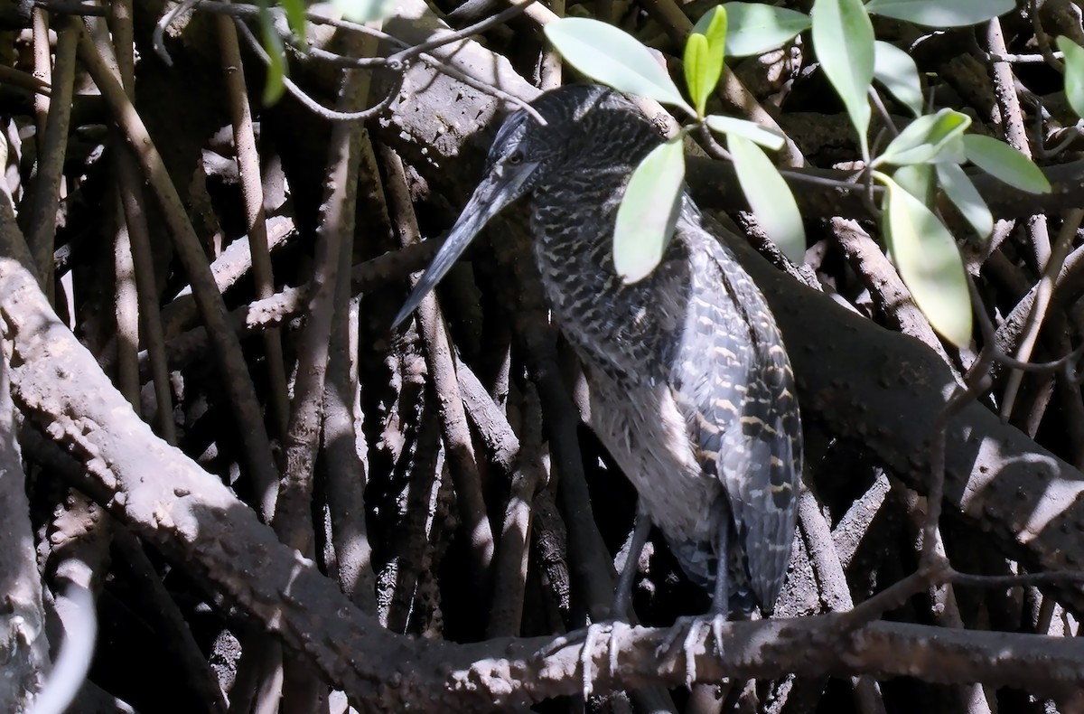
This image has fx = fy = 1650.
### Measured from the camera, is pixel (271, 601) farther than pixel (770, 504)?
No

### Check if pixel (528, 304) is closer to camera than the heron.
No

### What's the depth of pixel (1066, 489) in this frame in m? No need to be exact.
Roughly 0.95 metres

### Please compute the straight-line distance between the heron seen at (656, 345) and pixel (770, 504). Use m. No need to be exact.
Roughly 0.12 metres

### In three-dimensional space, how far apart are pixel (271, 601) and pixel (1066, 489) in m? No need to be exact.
Roughly 0.45 metres

